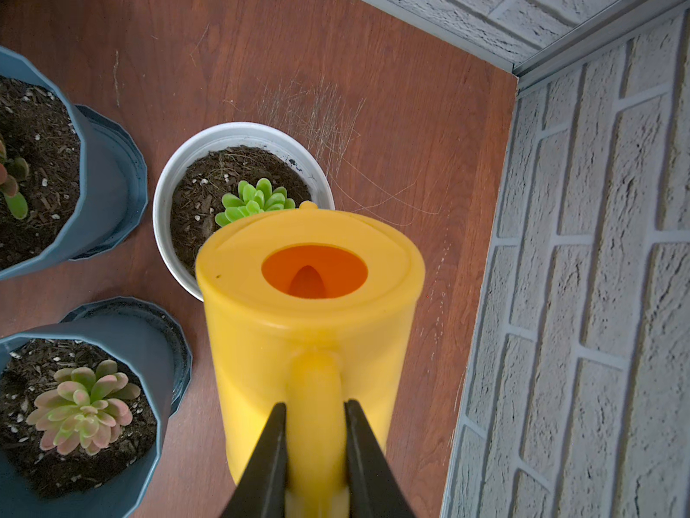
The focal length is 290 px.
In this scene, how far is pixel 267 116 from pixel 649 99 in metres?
0.413

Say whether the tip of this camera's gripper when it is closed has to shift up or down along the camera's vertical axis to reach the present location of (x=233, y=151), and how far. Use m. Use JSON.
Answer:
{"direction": "up", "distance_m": 0.132}

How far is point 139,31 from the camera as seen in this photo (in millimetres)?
276

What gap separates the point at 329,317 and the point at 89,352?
9.25 inches

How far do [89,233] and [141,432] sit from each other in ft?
0.501

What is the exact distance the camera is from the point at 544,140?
44.2cm

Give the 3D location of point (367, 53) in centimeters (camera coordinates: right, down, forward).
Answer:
(2.6, -24.2, 36.8)

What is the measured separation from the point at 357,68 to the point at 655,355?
41.4 centimetres

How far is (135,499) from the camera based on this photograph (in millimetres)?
185

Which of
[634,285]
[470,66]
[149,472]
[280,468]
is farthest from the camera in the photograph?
[470,66]

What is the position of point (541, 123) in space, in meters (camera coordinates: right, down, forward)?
(0.283, -0.184, 0.449)

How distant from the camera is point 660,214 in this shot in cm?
31.6

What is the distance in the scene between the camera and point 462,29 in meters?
0.426

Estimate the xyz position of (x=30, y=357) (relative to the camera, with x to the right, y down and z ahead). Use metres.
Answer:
(-0.235, 0.069, 0.195)

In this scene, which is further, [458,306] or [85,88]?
[458,306]

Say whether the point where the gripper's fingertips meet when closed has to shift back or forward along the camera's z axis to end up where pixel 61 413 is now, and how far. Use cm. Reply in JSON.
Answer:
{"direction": "forward", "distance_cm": 8.7}

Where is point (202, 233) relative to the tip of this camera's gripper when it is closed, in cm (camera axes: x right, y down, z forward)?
(-10.4, -6.8, 12.4)

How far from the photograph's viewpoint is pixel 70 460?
0.203 meters

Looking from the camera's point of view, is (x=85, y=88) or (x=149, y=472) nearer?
(x=149, y=472)

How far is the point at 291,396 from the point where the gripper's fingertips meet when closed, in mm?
24

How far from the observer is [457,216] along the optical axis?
0.423m

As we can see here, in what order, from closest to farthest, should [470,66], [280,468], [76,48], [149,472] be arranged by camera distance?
[280,468] < [149,472] < [76,48] < [470,66]

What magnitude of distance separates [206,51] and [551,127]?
1.511ft

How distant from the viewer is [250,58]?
1.040ft

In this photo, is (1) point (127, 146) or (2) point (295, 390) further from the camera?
(1) point (127, 146)

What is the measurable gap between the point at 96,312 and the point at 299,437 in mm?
305

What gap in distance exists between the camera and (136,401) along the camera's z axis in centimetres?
22.4
